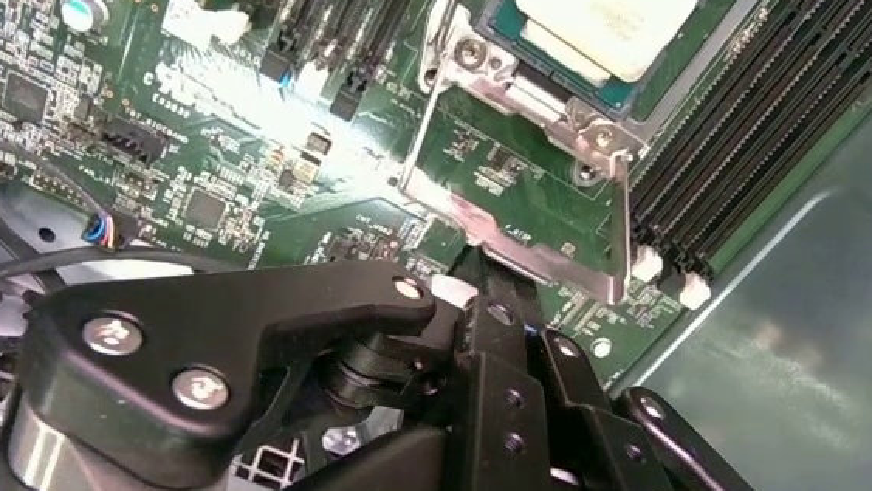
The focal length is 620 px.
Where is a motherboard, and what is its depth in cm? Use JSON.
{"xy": [614, 106], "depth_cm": 17.8}
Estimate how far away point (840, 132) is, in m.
0.186
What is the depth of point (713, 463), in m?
0.110
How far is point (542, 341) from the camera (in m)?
0.129
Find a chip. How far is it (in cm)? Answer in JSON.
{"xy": [25, 98], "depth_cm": 18.1}
